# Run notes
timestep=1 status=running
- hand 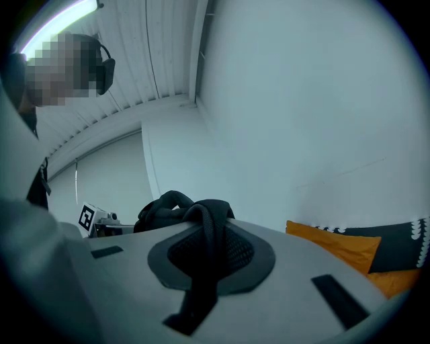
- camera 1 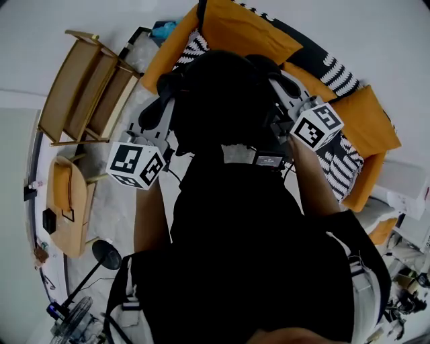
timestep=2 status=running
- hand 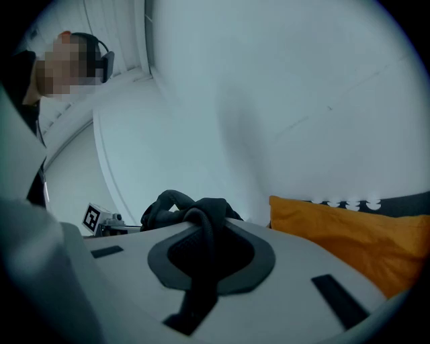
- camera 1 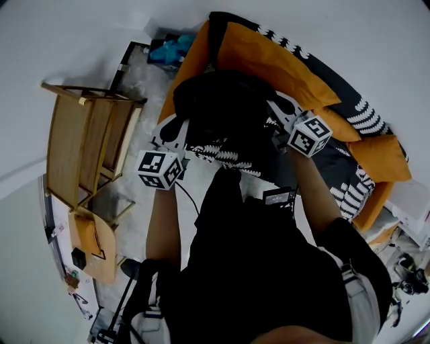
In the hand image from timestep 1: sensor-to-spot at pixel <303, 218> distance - 49.0 cm.
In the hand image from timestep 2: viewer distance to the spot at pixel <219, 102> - 46.4 cm.
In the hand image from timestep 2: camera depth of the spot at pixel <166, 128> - 96.0 cm.
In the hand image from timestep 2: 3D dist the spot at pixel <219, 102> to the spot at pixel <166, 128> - 72.8 cm.
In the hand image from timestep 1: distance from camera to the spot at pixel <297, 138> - 42.2 cm.
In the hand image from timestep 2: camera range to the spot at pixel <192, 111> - 71.9 cm.
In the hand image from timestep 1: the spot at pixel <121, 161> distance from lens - 115.7 cm.
